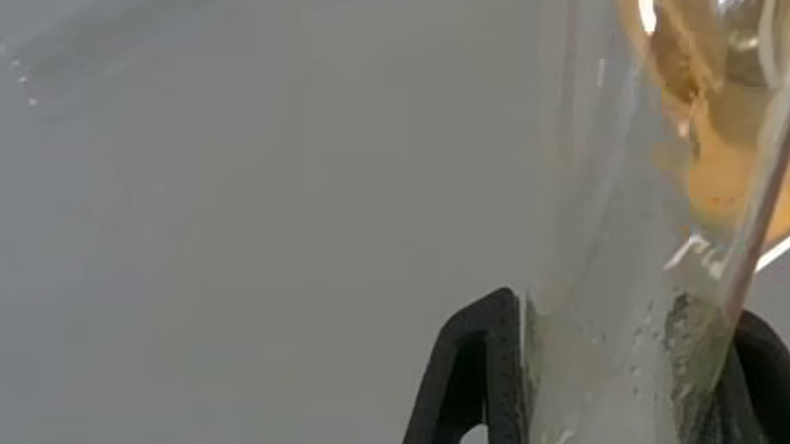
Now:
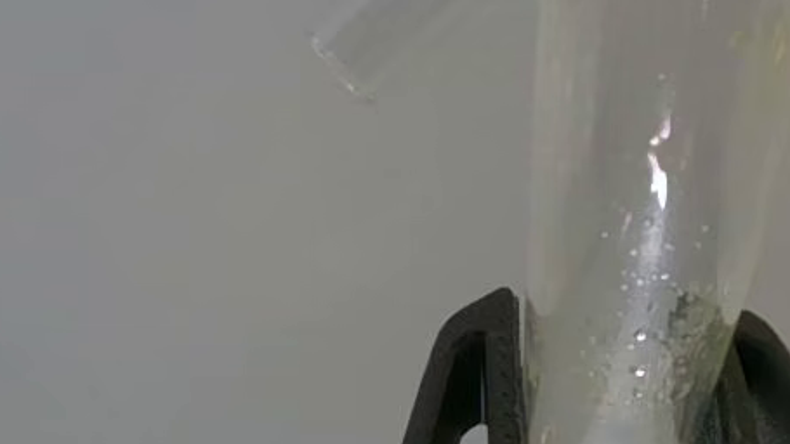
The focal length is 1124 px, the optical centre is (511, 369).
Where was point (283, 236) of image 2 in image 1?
out of view
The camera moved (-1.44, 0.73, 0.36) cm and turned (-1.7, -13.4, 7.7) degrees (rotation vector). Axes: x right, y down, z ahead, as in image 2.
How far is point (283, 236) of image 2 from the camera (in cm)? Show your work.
Match in image 1: out of view, so can't triangulate
Depth ≈ 44.5 cm
